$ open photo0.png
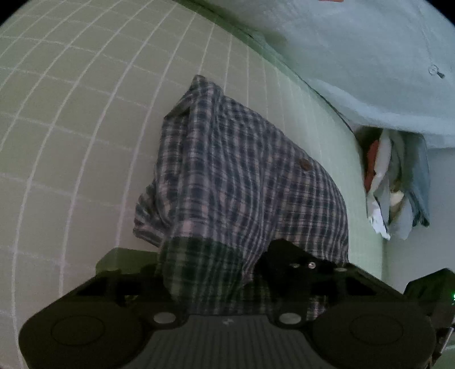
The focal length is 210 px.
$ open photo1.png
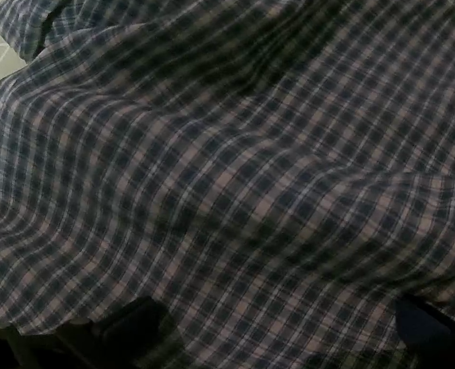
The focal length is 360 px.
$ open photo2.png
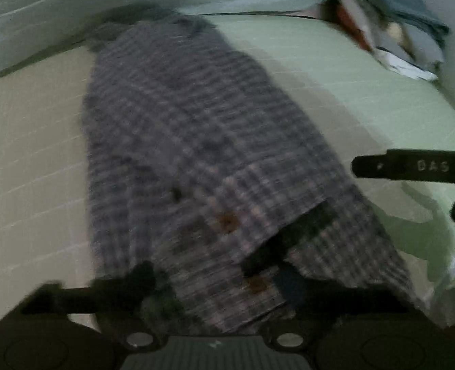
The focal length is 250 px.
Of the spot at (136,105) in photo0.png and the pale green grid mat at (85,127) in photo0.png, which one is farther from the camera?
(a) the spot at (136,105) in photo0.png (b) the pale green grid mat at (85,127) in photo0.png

a

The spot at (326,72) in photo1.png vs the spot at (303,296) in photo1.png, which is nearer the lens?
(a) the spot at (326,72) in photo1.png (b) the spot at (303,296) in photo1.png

b

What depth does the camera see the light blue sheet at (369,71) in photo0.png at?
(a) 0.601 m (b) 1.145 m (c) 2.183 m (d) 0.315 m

d

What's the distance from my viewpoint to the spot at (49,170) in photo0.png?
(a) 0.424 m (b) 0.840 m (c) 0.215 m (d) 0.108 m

d

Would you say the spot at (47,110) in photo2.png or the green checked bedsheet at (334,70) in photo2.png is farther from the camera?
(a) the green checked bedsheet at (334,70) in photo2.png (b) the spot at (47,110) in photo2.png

a

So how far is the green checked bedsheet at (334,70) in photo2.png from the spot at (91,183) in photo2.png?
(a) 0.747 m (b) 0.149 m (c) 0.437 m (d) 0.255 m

c

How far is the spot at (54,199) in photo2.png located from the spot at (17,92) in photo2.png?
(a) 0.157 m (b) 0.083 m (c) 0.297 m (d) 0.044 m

c

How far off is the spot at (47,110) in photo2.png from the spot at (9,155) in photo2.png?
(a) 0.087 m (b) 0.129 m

a

